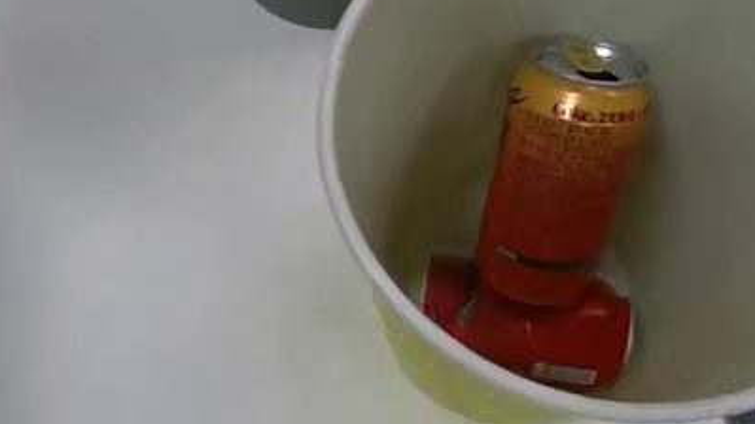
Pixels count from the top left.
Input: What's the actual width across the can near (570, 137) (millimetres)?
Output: The physical width of the can near (570, 137) comes out to 60 millimetres.
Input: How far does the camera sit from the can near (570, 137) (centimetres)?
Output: In this image, the depth of the can near (570, 137) is roughly 33.2 centimetres.
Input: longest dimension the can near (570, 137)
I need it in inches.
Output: The true length of the can near (570, 137), not its pixel size, is 5.2 inches.
